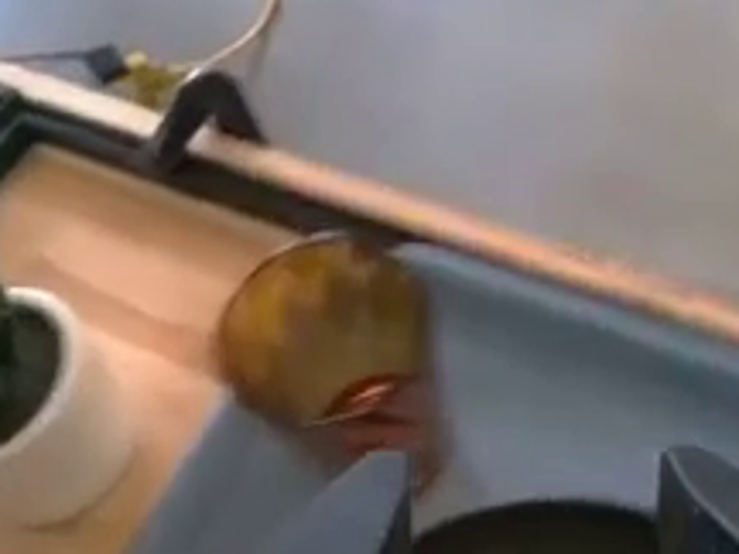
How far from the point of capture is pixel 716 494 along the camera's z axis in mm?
91

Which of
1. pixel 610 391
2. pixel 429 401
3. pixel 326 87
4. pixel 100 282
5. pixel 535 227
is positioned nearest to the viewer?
pixel 429 401

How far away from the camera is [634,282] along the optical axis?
547mm

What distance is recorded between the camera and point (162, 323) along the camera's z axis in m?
0.614

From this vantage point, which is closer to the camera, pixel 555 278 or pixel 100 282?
pixel 555 278

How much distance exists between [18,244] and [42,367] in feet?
0.537

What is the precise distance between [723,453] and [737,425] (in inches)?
0.56

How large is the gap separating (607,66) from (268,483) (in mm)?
1399

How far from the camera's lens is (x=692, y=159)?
1644mm

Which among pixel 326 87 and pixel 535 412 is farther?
pixel 326 87

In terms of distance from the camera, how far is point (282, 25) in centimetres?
205.0

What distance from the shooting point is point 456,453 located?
529mm

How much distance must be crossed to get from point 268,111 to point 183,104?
4.291ft

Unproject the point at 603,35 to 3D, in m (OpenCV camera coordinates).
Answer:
(0.392, -0.401, 1.835)

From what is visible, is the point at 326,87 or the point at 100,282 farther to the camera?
the point at 326,87

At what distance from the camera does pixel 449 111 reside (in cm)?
183.0

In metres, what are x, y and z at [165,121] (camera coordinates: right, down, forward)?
(-0.116, -0.089, 0.651)

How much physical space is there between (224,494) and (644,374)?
0.209 metres

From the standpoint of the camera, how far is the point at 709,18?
1796 mm

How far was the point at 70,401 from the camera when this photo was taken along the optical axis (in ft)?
1.691

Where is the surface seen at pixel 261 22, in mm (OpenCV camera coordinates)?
(-194, -466, 2062)

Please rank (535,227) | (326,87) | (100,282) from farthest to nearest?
(326,87)
(535,227)
(100,282)

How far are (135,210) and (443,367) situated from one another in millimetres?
222
